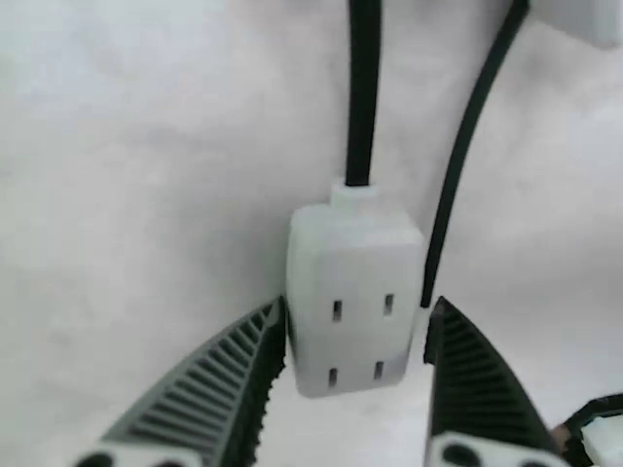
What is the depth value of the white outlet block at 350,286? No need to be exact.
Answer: Approximately 0.11 m.
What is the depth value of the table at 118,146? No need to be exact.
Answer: Approximately 0.10 m.
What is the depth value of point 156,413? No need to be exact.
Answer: Approximately 0.08 m.
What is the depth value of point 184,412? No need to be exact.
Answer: Approximately 0.08 m.
